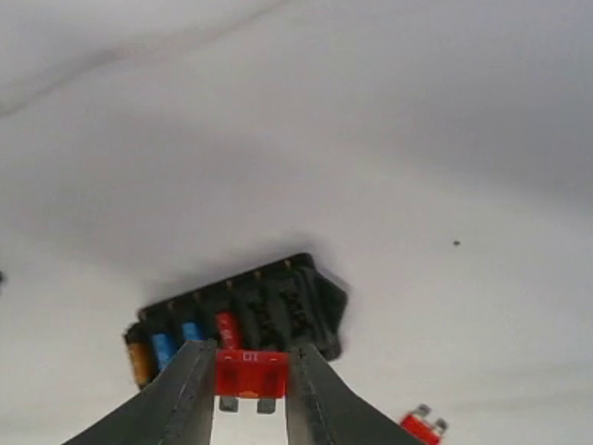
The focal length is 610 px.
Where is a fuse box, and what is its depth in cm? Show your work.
Position in the image: (256, 310)
Edge pixels: (125, 334), (346, 302)
Size in pixels = sqrt((346 - 125)**2 + (334 - 302)**2) = 223 px
Actual size ~ 10.3 cm
Distance from the camera = focal length * actual size / size in pixels = 610 * 10.3 / 223 = 28.2 cm
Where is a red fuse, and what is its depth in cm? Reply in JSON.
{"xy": [253, 373], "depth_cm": 14.9}
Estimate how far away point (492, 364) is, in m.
0.26
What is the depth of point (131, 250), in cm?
31.6
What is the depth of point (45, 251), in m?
0.33
